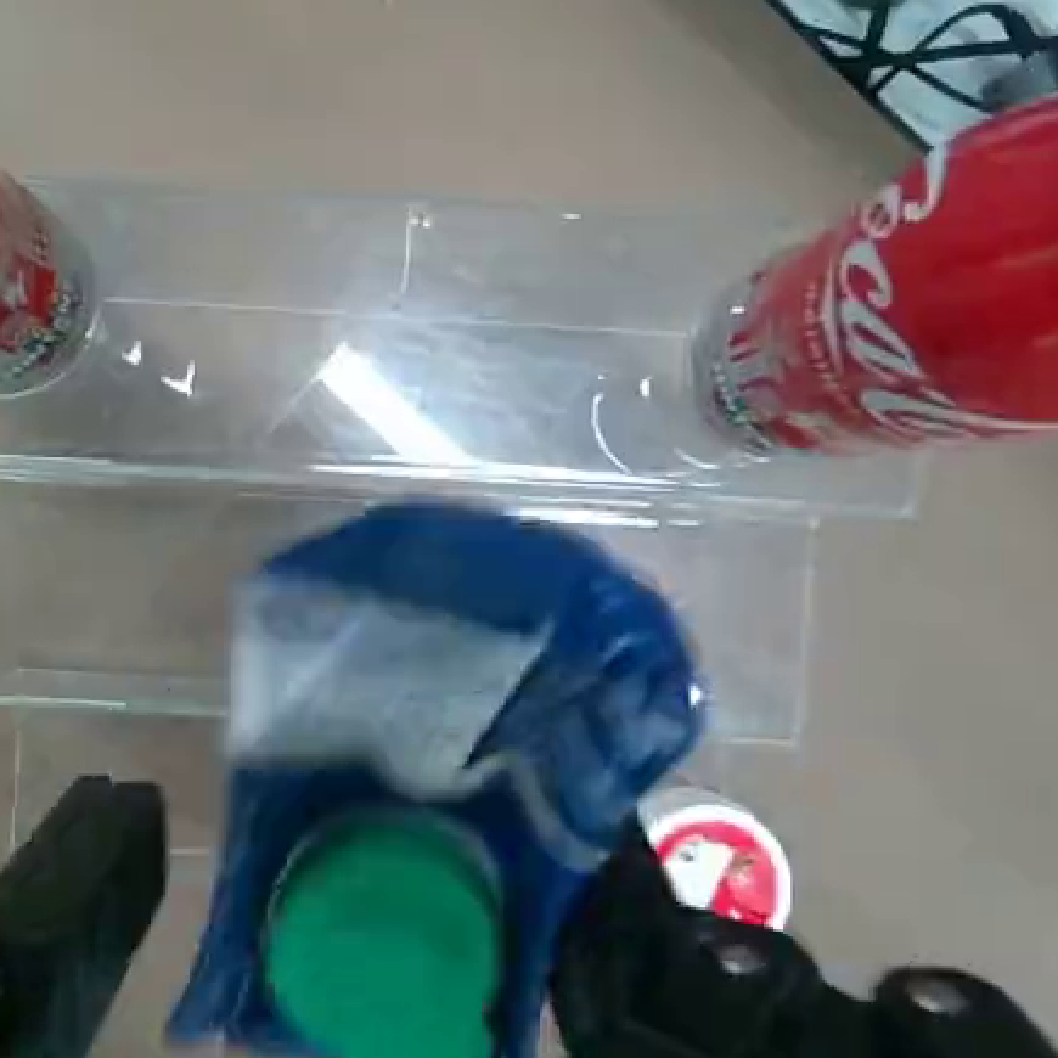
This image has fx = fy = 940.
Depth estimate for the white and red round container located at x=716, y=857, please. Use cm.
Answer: 29.4 cm
